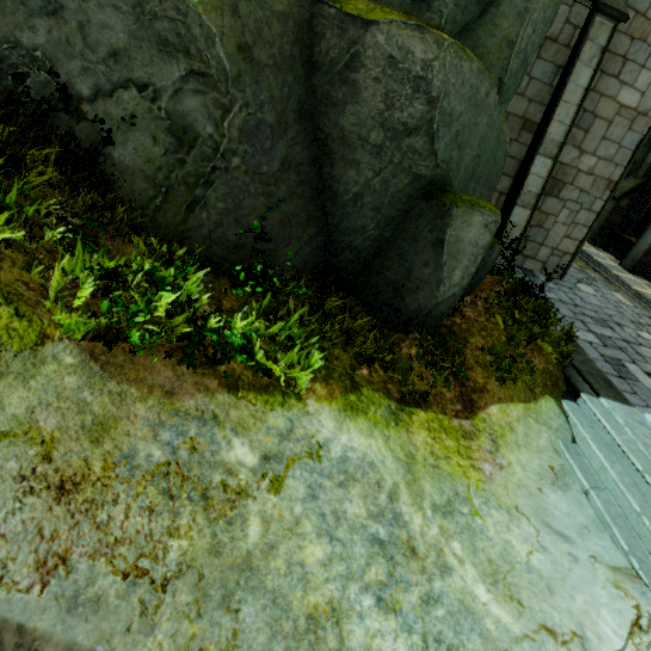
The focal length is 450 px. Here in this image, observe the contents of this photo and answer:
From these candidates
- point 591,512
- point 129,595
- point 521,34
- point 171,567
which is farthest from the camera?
point 521,34

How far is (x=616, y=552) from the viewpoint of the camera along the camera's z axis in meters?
5.21

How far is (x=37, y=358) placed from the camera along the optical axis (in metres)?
3.75

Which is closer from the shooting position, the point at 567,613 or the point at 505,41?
the point at 567,613

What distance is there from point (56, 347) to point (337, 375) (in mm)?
3050

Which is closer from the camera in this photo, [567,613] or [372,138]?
[567,613]

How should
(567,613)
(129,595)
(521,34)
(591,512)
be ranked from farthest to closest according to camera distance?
(521,34), (591,512), (567,613), (129,595)

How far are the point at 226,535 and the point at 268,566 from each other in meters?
0.43

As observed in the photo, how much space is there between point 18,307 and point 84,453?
4.34 ft

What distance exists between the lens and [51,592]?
3.06 m

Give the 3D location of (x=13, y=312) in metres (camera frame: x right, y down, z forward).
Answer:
(-2.45, -0.12, 3.83)

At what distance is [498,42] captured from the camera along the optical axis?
6435 mm

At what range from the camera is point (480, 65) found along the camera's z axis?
5998 millimetres

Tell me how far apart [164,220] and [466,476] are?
477cm

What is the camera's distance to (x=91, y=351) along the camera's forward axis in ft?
13.4

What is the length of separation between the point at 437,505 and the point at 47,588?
3.62 m

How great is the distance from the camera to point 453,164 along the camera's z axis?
21.4 feet

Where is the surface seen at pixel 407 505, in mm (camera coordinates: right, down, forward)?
(915, 1939, 4925)

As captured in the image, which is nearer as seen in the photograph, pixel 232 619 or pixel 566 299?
pixel 232 619

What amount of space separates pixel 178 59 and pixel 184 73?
0.46ft

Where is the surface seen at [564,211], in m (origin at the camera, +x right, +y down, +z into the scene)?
(6.39, -3.05, 11.21)

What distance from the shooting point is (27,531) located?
10.3 ft

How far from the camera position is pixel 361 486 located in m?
4.81
